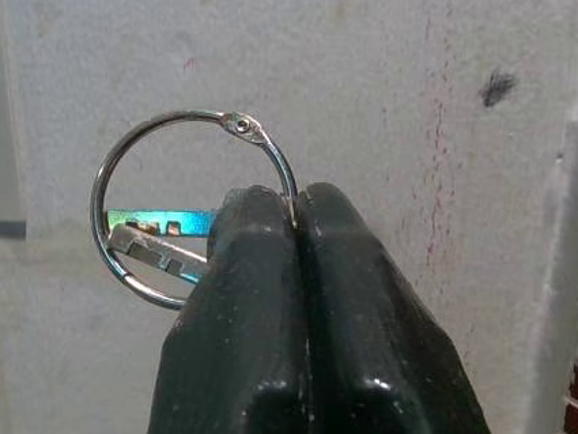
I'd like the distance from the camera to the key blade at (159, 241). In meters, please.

0.109 m

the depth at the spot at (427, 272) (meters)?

0.275 m

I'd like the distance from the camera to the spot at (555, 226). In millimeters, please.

263 mm

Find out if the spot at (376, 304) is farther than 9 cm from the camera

No

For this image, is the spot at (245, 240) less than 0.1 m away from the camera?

Yes

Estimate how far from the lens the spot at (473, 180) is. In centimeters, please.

25.7 cm

